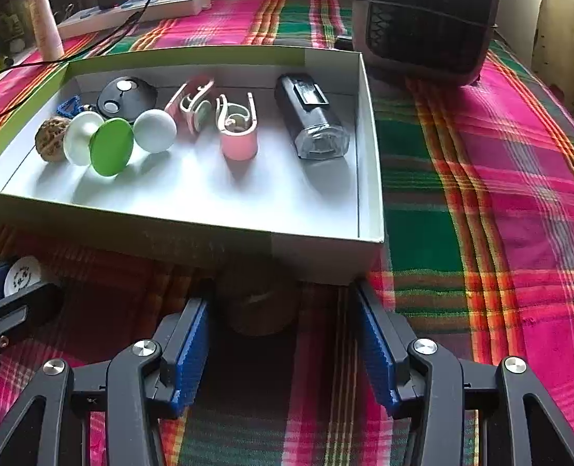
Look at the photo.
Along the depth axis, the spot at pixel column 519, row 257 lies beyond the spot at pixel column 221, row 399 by 3.1 cm.
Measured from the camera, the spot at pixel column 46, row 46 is 26.6 cm away.
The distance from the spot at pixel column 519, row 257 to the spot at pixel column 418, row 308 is 7.1 cm.
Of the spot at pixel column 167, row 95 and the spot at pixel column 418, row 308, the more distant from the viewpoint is the spot at pixel column 167, row 95.
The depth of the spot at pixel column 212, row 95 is 19.1 cm.
